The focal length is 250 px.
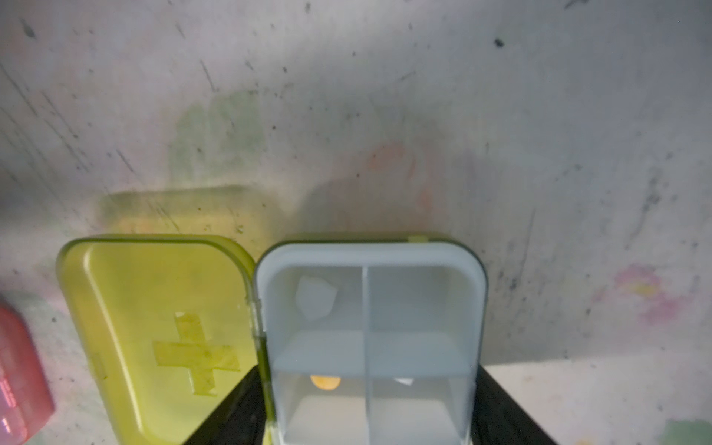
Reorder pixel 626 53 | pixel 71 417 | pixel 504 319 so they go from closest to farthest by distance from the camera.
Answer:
pixel 626 53
pixel 504 319
pixel 71 417

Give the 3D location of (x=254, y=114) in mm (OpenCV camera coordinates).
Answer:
(-34, -35, 82)

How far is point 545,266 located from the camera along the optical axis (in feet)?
0.288

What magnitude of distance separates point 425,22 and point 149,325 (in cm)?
14.6

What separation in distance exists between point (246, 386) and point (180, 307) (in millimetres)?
46

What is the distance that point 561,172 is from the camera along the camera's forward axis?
0.079 metres

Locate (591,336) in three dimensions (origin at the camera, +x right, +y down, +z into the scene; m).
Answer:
(0.087, 0.037, 0.094)

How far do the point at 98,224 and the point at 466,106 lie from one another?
0.461ft

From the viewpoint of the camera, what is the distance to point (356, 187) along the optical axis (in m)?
0.086

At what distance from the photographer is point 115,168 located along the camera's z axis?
0.091 metres

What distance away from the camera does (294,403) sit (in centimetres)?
8.7

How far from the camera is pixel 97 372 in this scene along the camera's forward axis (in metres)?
0.111

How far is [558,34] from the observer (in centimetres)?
6.9

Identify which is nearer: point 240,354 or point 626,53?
point 626,53

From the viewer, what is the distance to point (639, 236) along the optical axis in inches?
3.24

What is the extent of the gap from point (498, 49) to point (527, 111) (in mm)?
19

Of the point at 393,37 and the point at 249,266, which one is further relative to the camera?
the point at 249,266
